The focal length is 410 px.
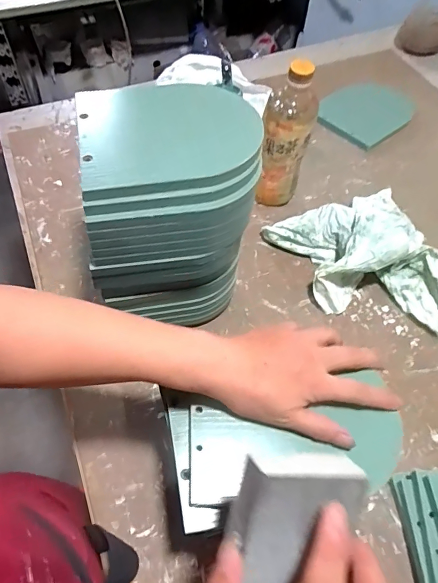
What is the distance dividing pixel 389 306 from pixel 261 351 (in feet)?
1.048

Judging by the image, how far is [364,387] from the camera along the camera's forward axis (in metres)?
0.342

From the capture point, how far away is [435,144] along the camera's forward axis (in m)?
0.811

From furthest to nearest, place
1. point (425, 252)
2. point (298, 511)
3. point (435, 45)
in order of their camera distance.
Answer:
point (435, 45) → point (425, 252) → point (298, 511)

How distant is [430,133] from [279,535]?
81.6cm

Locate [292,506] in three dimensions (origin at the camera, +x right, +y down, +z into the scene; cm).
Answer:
(4.0, 12.0, 22.2)

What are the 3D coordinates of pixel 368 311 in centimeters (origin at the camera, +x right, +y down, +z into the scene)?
(19.9, 3.1, 58.2)

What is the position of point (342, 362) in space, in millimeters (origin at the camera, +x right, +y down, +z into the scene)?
(102, 62, 353)

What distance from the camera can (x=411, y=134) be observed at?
0.820 m

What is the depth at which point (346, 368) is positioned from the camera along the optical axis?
14.05 inches

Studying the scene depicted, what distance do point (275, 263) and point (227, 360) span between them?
1.068 ft

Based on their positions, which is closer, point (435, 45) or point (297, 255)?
point (297, 255)

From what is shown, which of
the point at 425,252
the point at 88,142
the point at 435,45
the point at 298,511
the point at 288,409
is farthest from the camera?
the point at 435,45

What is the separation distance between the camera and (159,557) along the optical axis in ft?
1.251

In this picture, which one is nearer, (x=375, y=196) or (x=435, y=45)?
(x=375, y=196)

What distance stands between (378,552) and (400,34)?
3.375ft

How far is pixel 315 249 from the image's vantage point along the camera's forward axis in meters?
0.617

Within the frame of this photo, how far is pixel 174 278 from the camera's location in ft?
1.455

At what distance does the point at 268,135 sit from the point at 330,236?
162 mm

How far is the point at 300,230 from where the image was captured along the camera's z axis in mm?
615

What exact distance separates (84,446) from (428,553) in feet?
1.170

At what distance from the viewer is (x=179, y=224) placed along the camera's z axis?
37.9 centimetres

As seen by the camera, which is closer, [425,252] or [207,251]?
[207,251]
